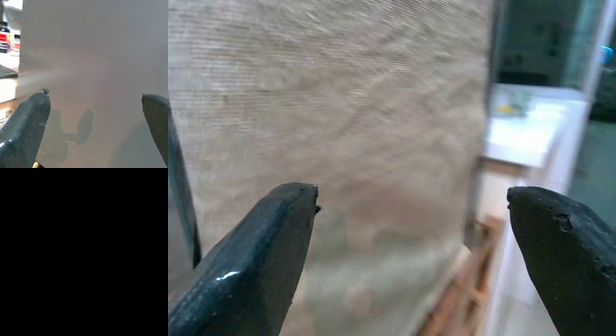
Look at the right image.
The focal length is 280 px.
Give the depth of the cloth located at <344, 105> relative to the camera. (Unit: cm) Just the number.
15.3

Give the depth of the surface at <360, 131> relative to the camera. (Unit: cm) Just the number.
16.6

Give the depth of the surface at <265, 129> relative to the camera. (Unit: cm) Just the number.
12.9

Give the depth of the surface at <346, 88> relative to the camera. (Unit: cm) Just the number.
15.2

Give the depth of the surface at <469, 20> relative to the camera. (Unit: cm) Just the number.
28.3

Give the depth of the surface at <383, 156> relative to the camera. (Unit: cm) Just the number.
19.0

